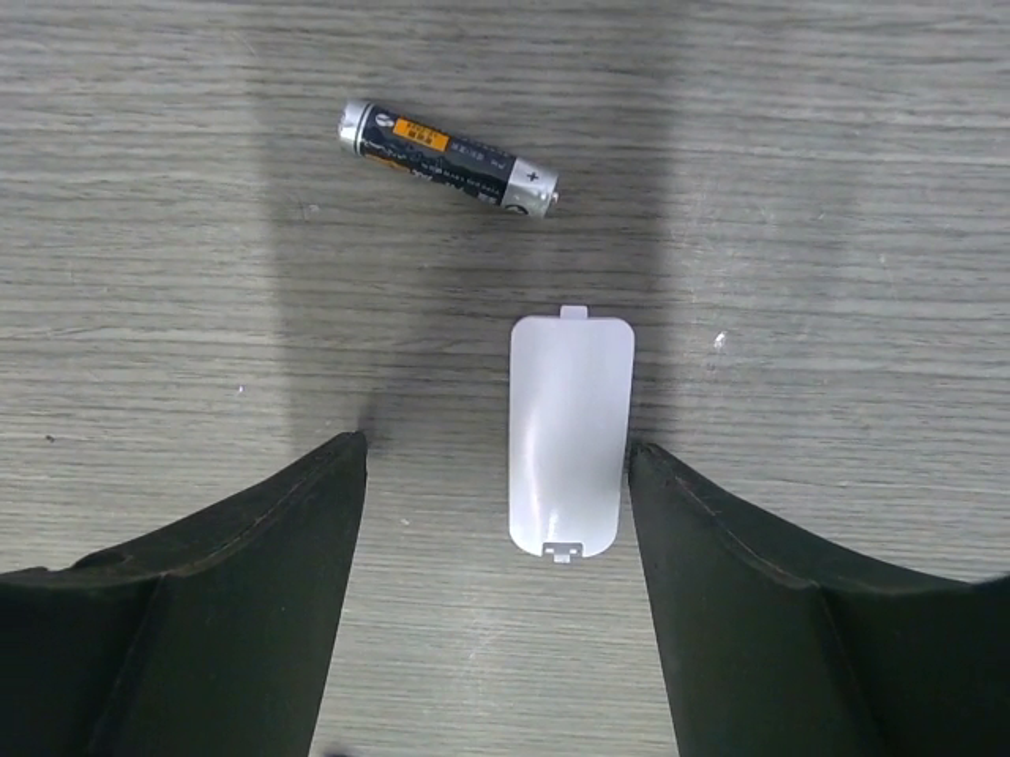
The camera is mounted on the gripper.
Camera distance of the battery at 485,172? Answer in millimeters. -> 116mm
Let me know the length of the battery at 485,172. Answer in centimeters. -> 4.2cm
